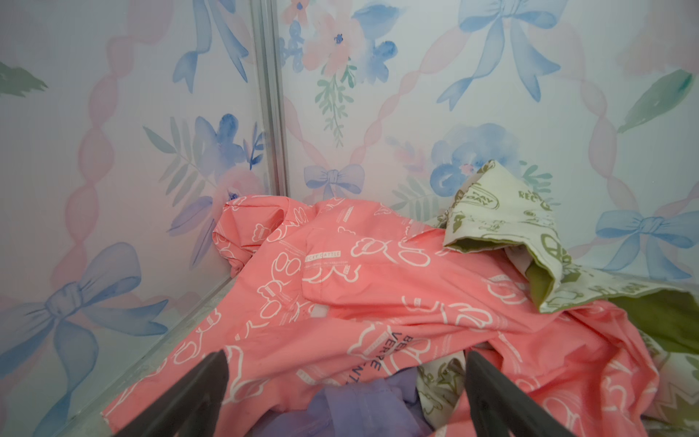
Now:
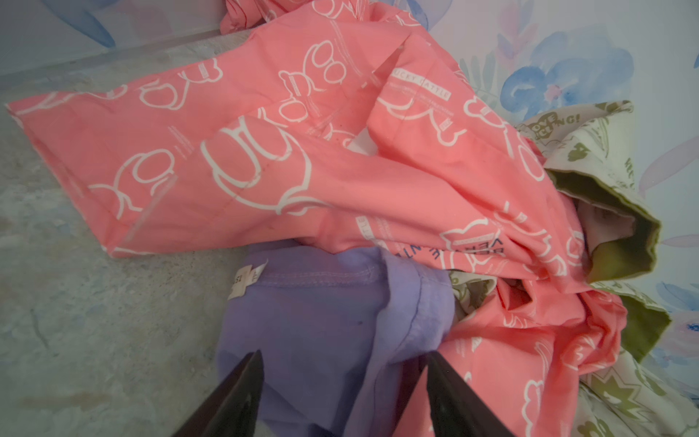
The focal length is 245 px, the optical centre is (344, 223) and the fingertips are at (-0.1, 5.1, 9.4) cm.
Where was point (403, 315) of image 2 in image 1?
out of view
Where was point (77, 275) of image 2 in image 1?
out of view
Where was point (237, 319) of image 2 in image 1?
out of view
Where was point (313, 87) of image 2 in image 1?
[282, 284]
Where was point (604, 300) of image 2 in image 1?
[597, 313]
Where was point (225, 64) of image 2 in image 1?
[222, 307]
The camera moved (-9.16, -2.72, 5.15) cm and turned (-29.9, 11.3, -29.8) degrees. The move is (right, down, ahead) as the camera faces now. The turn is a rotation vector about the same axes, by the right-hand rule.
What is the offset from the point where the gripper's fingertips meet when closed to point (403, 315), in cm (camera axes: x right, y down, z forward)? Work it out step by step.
Match in image 1: out of view, so can't triangulate
Depth ≈ 12.0 cm
Right of the camera ≈ 2.9 cm
Down from the camera ≈ 4.2 cm
From the fingertips = (right, down, depth) - fingertips = (2.9, 4.2, 12.0) - (-0.1, 5.1, 9.4) = (3.0, -0.9, 2.6) cm
Between the fingers? no
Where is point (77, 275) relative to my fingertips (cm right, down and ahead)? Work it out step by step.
Match in image 1: out of view, so can't triangulate
Depth ≈ 12.6 cm
Right of the camera ≈ -13.7 cm
Down from the camera ≈ 2.5 cm
From the fingertips = (right, down, depth) - fingertips = (-13.7, 2.5, 12.6) - (-0.1, 5.1, 9.4) = (-13.6, -2.6, 3.2) cm
Between the fingers? no
